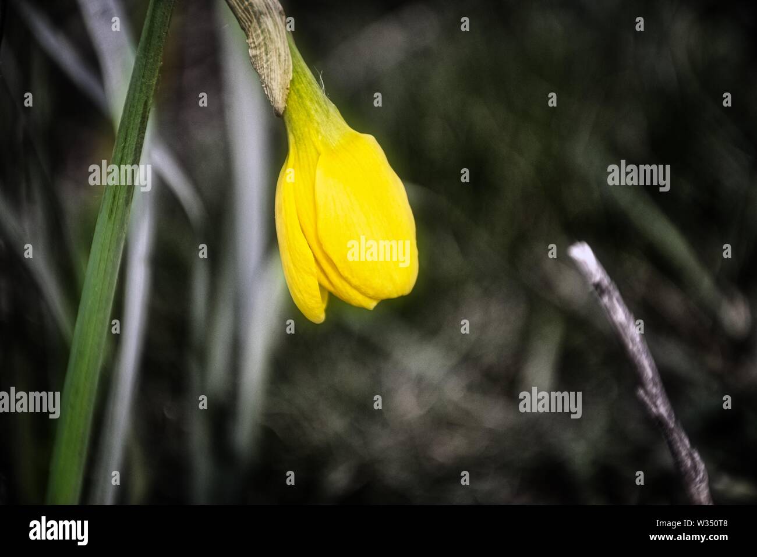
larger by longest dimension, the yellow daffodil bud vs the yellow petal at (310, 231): The yellow daffodil bud
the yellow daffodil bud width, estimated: 0.025 m
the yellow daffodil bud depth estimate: 0.185 m
